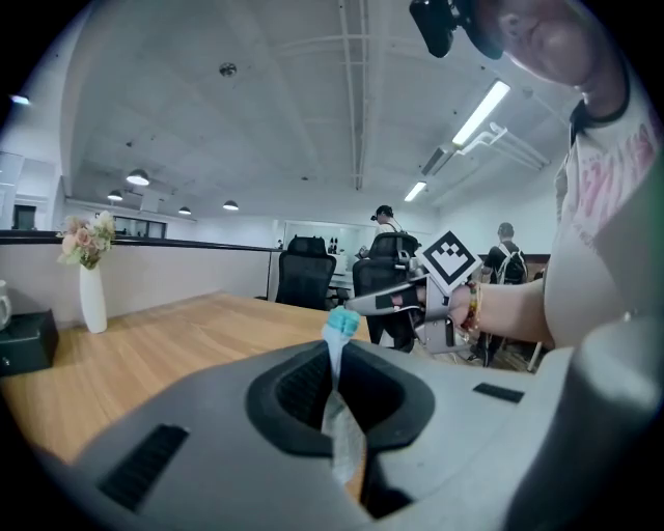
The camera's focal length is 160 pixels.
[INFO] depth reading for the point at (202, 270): 0.6 m
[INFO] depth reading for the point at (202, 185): 4.4 m
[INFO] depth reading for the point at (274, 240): 4.9 m
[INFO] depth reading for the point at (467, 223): 3.3 m
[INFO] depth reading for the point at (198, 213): 5.0 m
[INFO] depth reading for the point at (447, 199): 4.0 m
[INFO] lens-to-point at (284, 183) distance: 4.9 m
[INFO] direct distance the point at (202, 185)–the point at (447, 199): 8.4 m
